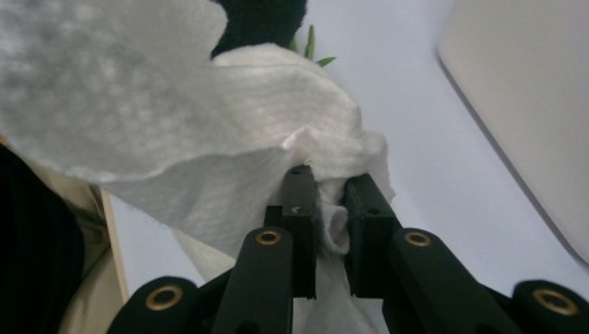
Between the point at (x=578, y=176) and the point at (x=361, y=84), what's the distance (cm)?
Around 17.0 centimeters
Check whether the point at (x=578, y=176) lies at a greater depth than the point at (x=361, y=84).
No
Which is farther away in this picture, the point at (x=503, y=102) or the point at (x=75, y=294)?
The point at (x=75, y=294)
